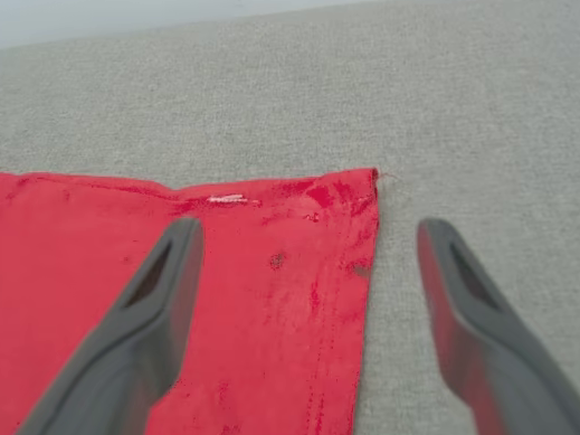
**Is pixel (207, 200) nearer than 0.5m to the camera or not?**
yep

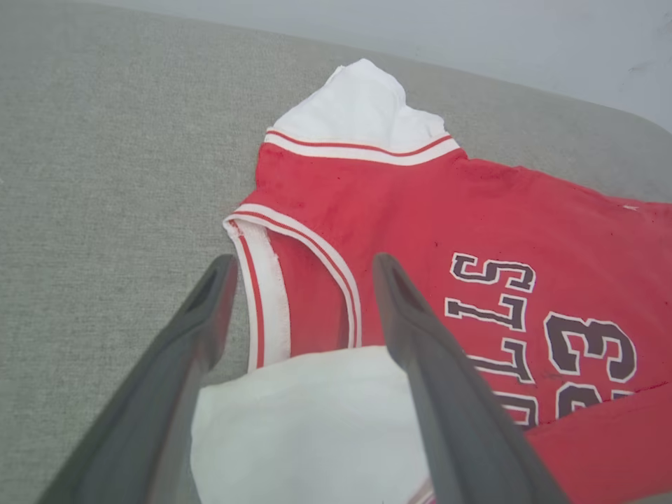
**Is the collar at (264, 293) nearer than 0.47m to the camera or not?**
yep

